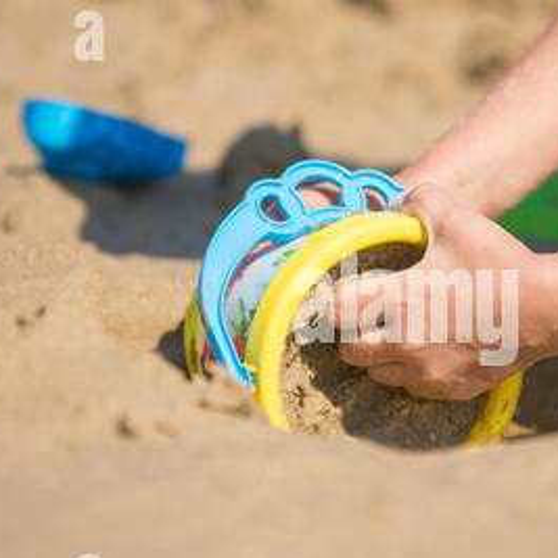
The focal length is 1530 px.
Let me know the depth of pixel [270, 343]. Roughly is fine. 0.75 metres
What distance separates the blue plastic toy seen at [276, 235] from the camera? Roughly is fine. 0.80 metres
Which is further off, pixel [533, 498] or pixel [270, 249]? pixel [270, 249]
distance from the plastic beach toy seen at [289, 270] to the blue plastic toy seen at [276, 235]? Roughly is fine. 0.04 metres
